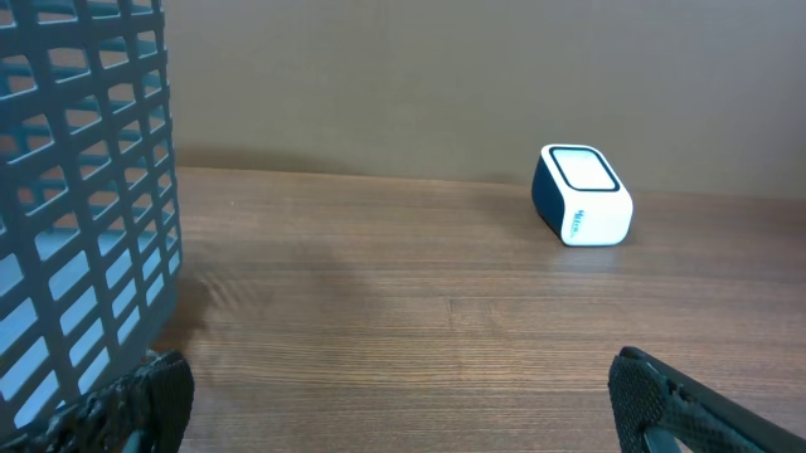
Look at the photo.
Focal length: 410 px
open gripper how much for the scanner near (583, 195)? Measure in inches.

4.7 inches.

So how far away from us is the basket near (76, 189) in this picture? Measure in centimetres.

18.7 centimetres.

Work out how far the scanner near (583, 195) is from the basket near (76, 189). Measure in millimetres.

460 millimetres.

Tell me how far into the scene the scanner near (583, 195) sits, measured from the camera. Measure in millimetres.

474 millimetres.

